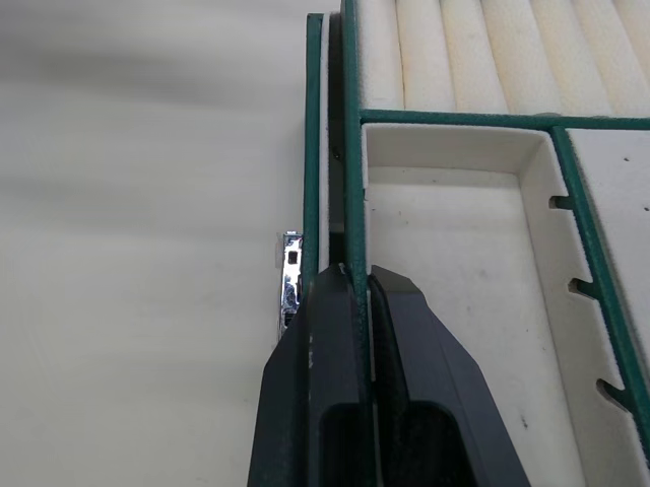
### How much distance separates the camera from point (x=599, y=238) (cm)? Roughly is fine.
That's 10 cm.

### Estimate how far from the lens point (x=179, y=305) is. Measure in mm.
158 mm or so.

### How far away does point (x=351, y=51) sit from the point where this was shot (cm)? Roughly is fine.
I'd estimate 12 cm.

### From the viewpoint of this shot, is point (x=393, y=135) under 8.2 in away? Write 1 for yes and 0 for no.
1

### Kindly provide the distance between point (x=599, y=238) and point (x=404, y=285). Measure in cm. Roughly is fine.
It's about 6 cm.

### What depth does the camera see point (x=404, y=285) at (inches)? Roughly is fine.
It's 3 in away.

